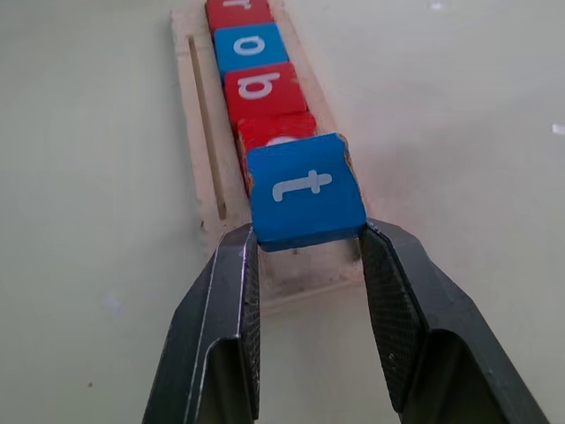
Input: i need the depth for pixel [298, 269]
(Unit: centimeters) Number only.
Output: 11.8
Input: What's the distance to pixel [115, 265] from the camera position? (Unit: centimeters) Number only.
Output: 12.7
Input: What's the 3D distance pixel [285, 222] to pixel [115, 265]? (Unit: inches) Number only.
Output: 2.8
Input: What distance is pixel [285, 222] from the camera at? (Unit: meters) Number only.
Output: 0.095
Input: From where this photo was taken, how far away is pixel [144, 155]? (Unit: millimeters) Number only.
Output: 148
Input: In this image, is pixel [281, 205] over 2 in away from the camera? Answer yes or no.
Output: yes
